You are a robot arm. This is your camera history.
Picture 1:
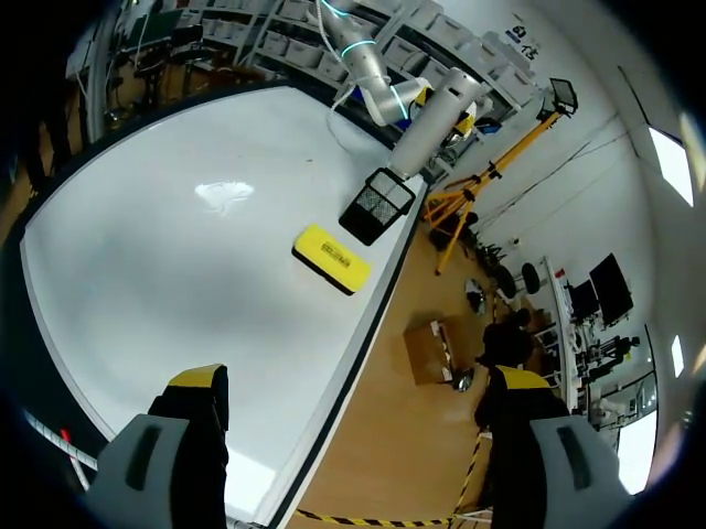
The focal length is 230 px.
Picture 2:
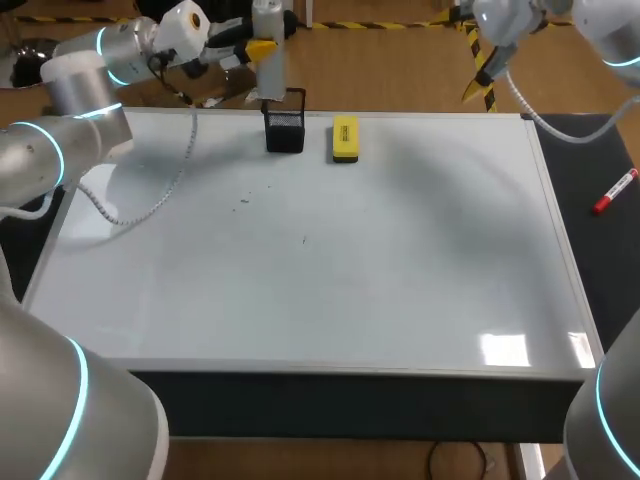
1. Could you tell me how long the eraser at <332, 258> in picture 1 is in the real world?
4.4 in
